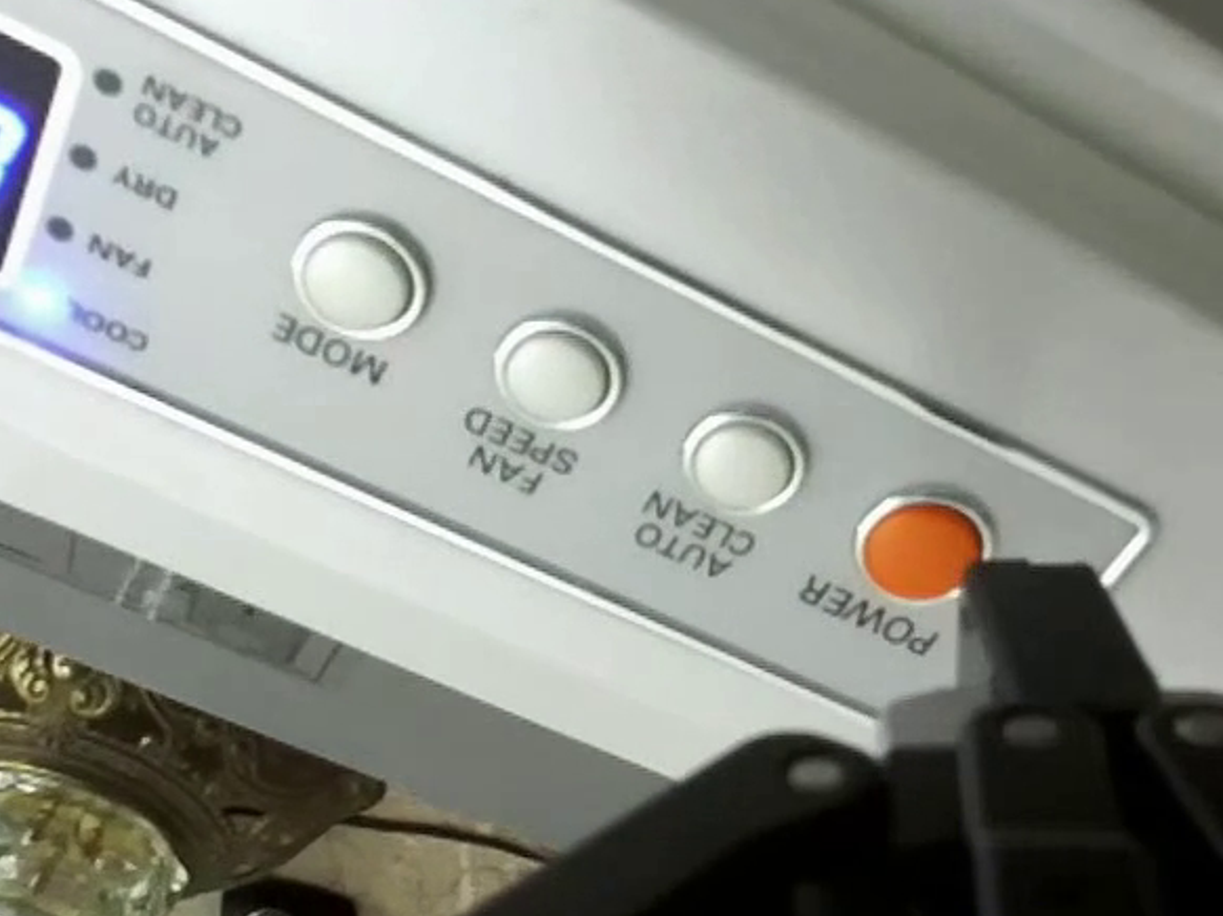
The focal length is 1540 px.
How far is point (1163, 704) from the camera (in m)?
0.13
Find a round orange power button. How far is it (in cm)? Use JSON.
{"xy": [921, 545], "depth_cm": 19.7}
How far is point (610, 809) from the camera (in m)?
0.31
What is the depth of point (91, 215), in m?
0.17
